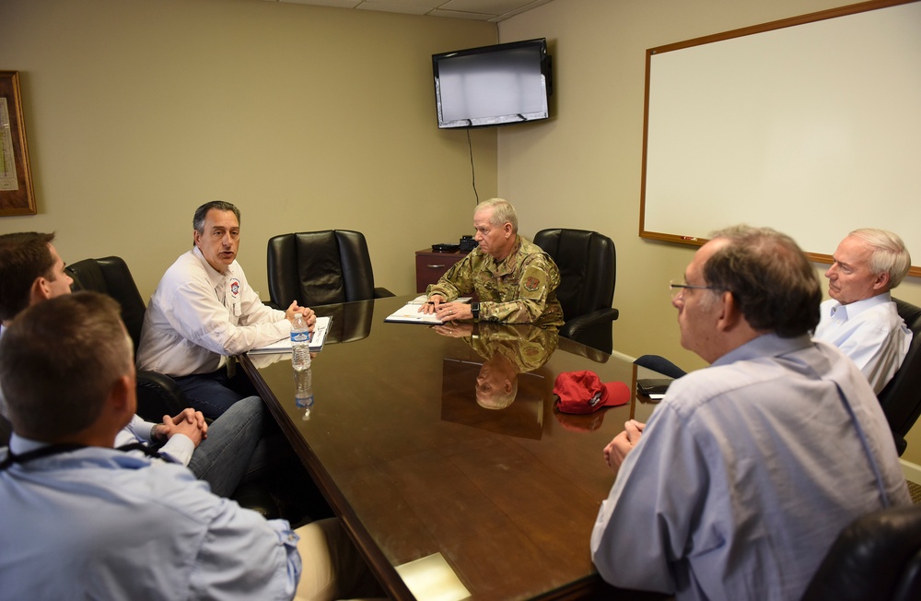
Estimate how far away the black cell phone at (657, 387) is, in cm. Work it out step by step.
Edges: (636, 381), (672, 381)
Actual size parallel to the image plane ≈ 10.6 cm
Size in the image = 672 − 636 = 36 px
Focal length ≈ 610 px
Depth = focal length × actual size ÷ size in the image = 610 × 10.6 ÷ 36 = 179.6 cm
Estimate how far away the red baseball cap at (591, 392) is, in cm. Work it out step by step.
Edges: (554, 395), (629, 388)
Actual size parallel to the image plane ≈ 21.6 cm
Size in the image = √((629 − 554)² + (395 − 388)²) = 75 px
Depth = focal length × actual size ÷ size in the image = 610 × 21.6 ÷ 75 = 175.7 cm
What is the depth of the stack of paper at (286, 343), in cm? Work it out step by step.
Edges: (252, 354), (329, 317)
Actual size parallel to the image plane ≈ 34.5 cm
Size in the image = √((329 − 252)² + (354 − 317)²) = 85 px
Depth = focal length × actual size ÷ size in the image = 610 × 34.5 ÷ 85 = 247.6 cm
